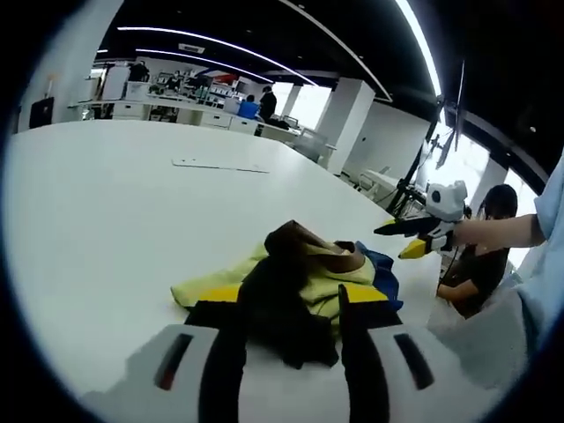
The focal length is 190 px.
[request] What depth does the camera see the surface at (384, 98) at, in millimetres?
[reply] 4092
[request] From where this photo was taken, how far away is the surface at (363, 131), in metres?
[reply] 4.892
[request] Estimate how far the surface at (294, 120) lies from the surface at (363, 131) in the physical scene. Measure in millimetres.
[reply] 2107
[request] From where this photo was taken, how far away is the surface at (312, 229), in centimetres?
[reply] 36.9
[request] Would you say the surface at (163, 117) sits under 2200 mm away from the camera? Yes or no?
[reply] No
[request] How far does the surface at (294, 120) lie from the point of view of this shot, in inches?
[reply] 173.3
